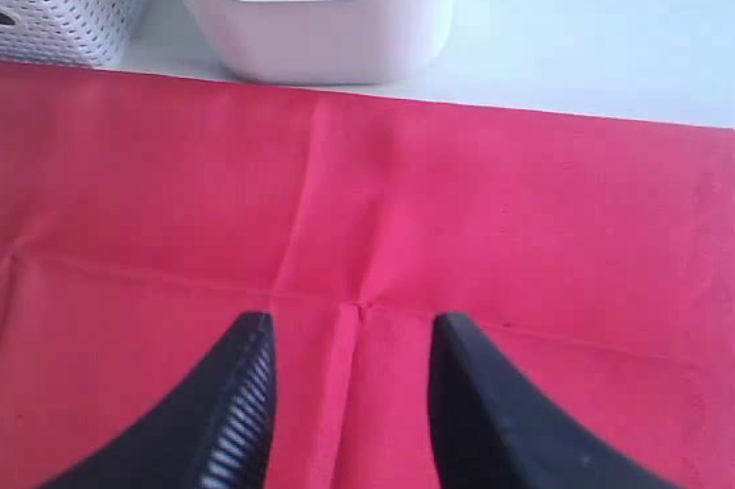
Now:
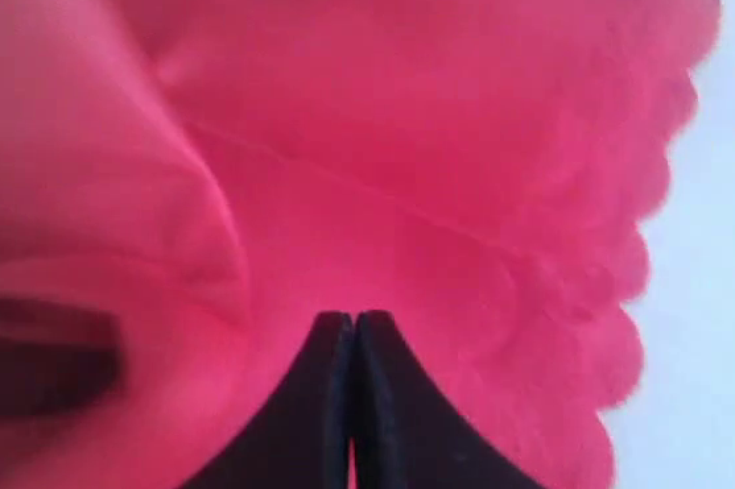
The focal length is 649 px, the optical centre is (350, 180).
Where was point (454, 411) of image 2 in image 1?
on the gripper
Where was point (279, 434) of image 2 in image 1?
on the gripper
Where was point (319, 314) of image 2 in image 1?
on the gripper
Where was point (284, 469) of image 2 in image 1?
on the gripper
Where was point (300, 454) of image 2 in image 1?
on the gripper
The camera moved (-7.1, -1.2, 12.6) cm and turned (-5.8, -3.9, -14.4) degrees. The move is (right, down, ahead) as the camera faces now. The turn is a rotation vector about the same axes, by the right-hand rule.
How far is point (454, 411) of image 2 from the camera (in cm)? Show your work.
Same point in image 1: it moves with the camera, so can't triangulate
Depth by eye ≈ 8.4 cm
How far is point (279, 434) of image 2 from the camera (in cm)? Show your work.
Same point in image 1: it moves with the camera, so can't triangulate
Depth by eye ≈ 7.7 cm
